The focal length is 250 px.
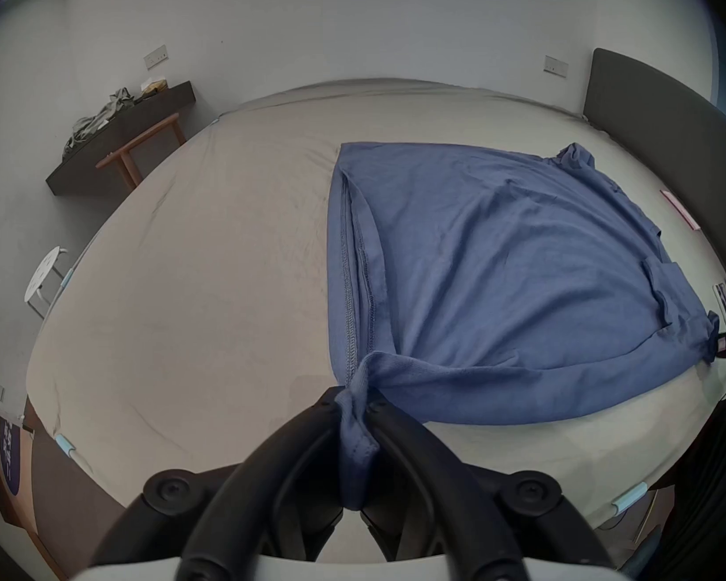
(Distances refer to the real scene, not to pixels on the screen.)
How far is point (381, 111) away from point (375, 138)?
0.779ft

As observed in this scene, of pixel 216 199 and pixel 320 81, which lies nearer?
pixel 216 199

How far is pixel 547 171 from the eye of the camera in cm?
36.9

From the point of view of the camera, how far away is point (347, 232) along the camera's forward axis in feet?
0.848

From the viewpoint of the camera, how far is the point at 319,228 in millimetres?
292

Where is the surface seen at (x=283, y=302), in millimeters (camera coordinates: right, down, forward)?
(-76, 12, 232)

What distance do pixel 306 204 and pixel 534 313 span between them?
297 mm

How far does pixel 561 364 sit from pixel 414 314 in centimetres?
13.6

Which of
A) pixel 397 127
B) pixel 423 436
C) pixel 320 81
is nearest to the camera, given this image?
pixel 423 436

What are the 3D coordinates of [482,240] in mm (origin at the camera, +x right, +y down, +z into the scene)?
(133, -55, 256)

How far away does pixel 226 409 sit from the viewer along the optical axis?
0.564 feet

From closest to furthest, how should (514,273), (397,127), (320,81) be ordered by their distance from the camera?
(514,273)
(397,127)
(320,81)

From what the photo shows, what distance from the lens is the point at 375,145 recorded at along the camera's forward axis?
42.5 centimetres

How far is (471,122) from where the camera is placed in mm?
534

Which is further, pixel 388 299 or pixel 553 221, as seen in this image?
pixel 553 221

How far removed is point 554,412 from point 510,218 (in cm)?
23.1

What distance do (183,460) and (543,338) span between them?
12.64 inches

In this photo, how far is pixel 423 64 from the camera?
0.867 m

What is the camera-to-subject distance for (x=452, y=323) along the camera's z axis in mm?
201

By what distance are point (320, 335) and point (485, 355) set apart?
0.135 meters

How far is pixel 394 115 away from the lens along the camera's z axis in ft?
1.845

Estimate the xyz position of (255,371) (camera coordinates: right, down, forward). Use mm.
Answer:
(-90, 69, 193)

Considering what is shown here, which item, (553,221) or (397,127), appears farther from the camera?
(397,127)
